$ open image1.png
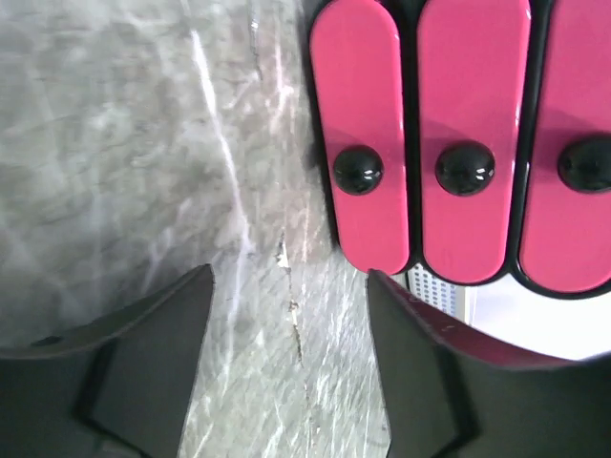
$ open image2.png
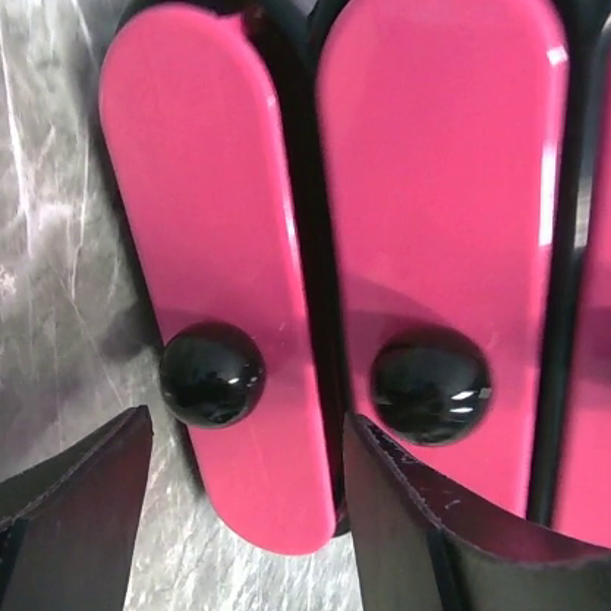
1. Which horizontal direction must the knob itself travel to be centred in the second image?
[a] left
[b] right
b
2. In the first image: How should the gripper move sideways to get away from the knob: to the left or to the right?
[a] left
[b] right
a
